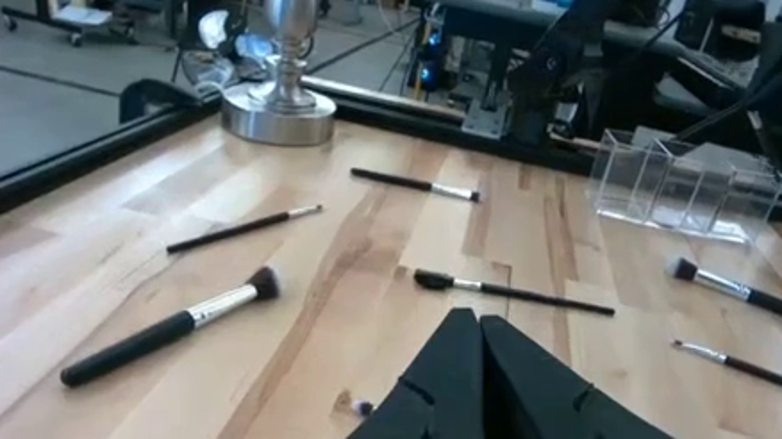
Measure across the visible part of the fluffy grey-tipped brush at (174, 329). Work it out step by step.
Actual size ≈ 11.3 cm
Endpoints: (65, 384), (277, 278)
Size in pixels = sqrt((277 - 65)^2 + (384 - 278)^2) = 237 px
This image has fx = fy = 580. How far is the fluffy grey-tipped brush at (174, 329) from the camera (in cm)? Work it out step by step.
Depth = focal length * actual size / size in pixels = 580 * 11.3 / 237 = 27.7 cm
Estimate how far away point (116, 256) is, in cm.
33.3
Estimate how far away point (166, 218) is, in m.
0.377
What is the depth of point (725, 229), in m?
0.522
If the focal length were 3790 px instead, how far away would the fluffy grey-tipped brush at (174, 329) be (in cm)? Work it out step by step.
Depth = focal length * actual size / size in pixels = 3790 * 11.3 / 237 = 180.7 cm
